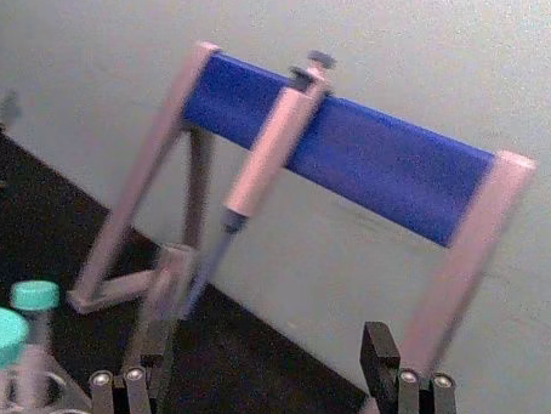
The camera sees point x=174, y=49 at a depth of 59 cm.
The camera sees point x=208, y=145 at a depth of 49 cm.
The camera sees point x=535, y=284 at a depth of 41 cm.
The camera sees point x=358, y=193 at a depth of 35 cm.
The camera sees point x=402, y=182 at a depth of 34 cm.
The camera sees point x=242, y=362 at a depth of 47 cm.
